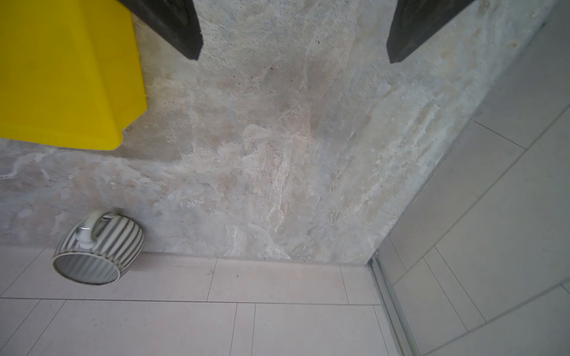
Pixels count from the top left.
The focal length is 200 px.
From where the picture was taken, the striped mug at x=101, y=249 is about 28.0cm away.
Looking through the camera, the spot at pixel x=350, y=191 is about 34.6cm away.
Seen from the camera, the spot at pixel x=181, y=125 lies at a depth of 26.0cm.
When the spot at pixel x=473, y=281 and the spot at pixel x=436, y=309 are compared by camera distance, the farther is the spot at pixel x=436, y=309.
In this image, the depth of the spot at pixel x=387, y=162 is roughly 31.7cm.
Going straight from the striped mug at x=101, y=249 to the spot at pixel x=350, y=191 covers 38.2cm.
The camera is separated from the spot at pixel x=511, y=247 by 26.5cm.
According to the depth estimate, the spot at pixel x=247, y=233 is 39.0cm from the camera.
